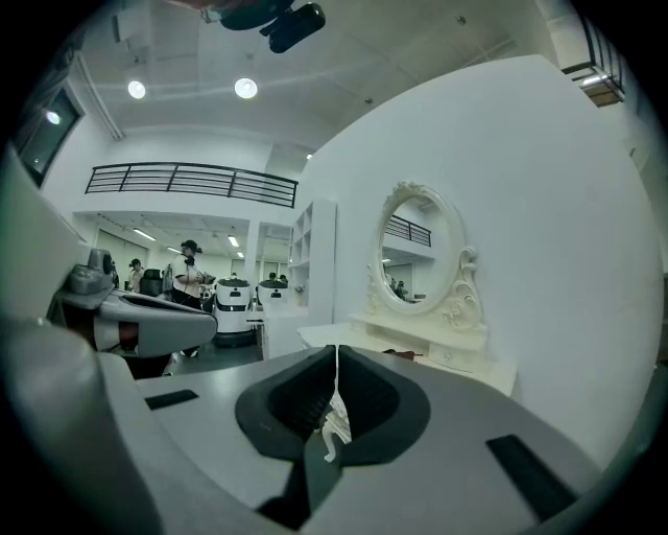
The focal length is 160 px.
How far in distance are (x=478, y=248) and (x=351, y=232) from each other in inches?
38.68

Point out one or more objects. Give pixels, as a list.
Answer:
- cloth [400, 355]

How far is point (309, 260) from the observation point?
155.3cm

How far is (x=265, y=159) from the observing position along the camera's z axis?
367.9 centimetres

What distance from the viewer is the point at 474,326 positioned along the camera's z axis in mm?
475

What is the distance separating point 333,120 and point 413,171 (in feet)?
16.219

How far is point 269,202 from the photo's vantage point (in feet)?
11.796

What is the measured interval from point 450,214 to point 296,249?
1.784m

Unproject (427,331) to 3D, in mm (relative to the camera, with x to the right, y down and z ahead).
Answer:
(357, 248, 559)

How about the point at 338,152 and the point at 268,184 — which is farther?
the point at 268,184

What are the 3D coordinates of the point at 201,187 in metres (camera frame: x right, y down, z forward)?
(-3.310, -2.000, 2.956)

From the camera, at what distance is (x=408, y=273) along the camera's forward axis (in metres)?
0.777

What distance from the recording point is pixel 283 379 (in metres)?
0.065

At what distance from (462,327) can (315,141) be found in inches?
204.46

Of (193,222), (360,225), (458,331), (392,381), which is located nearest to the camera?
(392,381)

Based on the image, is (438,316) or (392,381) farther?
(438,316)

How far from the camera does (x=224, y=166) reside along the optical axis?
10.464 feet

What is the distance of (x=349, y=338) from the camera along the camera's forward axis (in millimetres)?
788
